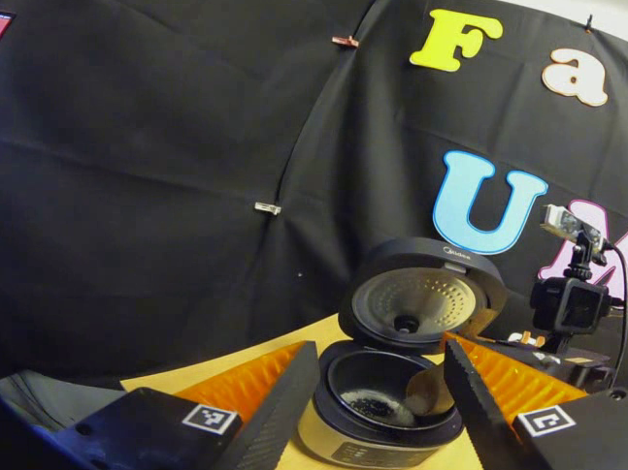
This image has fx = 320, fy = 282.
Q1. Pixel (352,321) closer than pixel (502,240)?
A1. Yes.

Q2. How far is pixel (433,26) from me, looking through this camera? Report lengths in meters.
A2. Approximately 0.873 m.

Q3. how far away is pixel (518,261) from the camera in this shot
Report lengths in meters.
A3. Approximately 0.769 m.

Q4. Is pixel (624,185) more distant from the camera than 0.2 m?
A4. Yes.

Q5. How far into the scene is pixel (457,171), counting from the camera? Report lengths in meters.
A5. Approximately 0.865 m.

